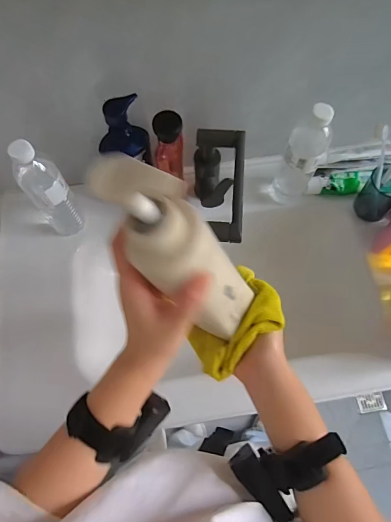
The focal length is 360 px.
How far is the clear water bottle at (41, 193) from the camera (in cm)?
58.8
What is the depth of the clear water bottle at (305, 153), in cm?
61.4
